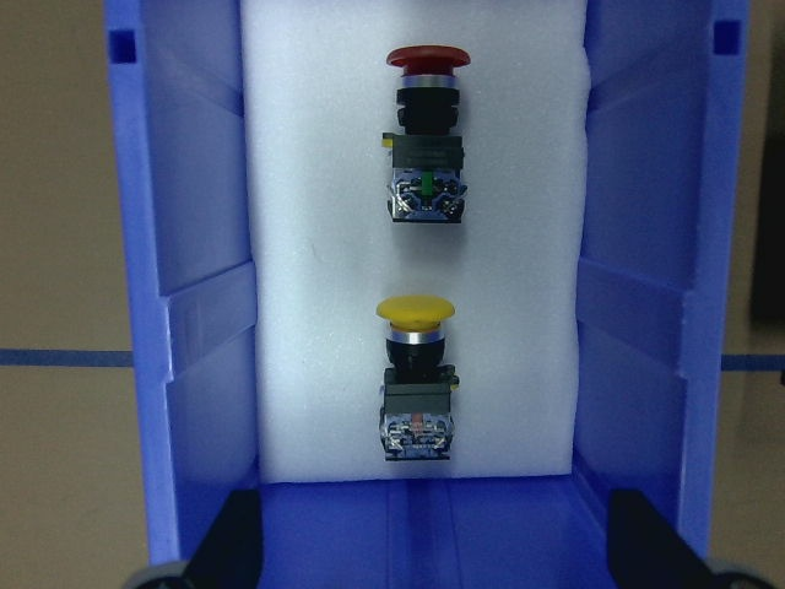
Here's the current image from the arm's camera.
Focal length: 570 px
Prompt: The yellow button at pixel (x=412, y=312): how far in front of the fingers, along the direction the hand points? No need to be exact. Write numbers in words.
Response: one hundred thirty-seven millimetres

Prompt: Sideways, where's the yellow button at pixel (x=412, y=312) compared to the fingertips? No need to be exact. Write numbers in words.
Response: left five millimetres

